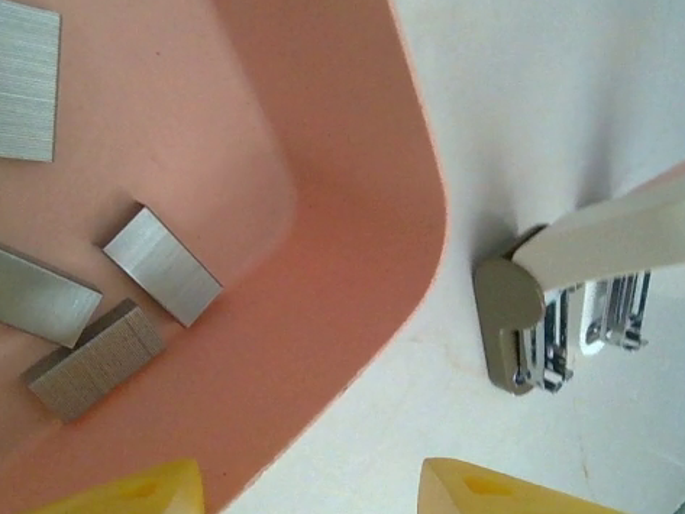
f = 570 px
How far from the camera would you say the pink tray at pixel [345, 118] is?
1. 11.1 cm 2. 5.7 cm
1.
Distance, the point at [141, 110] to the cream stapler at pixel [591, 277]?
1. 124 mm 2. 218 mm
1.
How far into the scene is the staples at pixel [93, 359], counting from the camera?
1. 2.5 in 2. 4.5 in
2.
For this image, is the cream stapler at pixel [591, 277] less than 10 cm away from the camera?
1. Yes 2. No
2.
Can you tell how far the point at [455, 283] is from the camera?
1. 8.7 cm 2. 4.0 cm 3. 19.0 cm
3.
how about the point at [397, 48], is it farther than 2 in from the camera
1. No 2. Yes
2.
